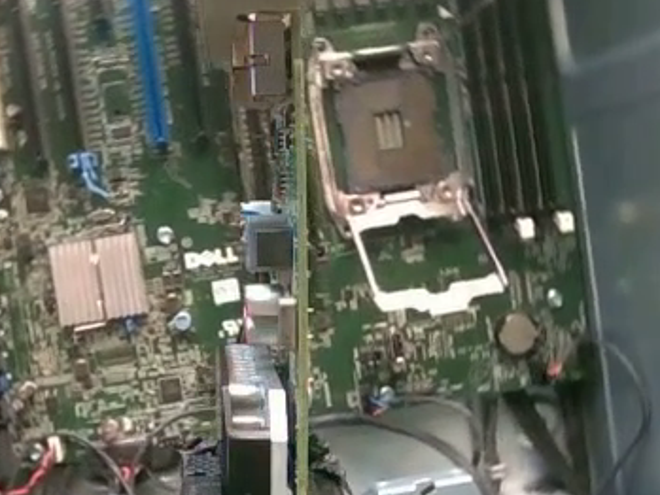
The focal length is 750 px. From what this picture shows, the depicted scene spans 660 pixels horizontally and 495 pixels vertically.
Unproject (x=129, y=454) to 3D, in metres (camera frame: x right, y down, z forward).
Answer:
(-0.102, 0.106, 0.370)

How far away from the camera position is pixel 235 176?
0.38 metres

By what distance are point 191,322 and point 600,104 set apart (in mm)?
224

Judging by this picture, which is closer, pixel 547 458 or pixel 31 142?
pixel 31 142

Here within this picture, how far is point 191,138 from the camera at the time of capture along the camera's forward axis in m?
0.37

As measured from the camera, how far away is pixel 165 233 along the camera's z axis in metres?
0.37

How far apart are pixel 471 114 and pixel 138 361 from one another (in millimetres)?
213

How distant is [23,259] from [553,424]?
29.7cm

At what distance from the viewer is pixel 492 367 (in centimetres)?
40.5

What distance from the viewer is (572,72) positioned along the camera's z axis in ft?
1.30

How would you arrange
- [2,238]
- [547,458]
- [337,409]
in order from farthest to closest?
[547,458], [337,409], [2,238]

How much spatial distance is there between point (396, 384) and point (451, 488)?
0.08 m

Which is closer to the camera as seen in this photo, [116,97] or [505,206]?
[116,97]

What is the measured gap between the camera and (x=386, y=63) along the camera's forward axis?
0.39m

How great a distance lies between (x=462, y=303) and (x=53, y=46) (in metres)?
0.23

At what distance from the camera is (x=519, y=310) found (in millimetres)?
404

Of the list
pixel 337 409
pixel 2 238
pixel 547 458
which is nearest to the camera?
pixel 2 238

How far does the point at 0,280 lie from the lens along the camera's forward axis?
358 millimetres

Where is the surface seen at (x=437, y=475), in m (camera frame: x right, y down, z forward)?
(0.045, 0.097, 0.324)

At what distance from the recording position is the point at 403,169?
390mm

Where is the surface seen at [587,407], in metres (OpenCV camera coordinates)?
(0.137, 0.086, 0.423)

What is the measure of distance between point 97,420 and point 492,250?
22.1 cm

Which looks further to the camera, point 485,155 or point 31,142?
point 485,155
